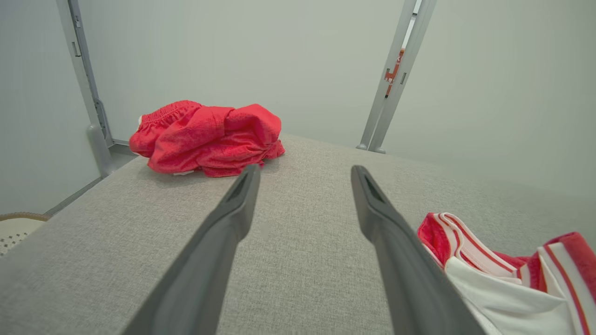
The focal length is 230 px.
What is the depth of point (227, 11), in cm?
65.3
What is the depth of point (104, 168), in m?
0.67
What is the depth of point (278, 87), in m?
0.75
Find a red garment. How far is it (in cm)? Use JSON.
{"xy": [193, 136], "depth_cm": 27.5}
